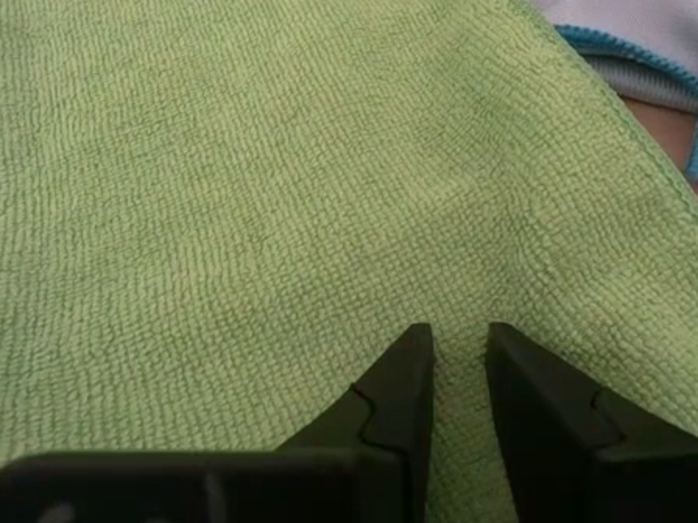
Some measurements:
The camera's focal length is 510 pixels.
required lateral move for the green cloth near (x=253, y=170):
Left.
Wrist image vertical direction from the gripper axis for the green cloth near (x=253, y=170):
Up.
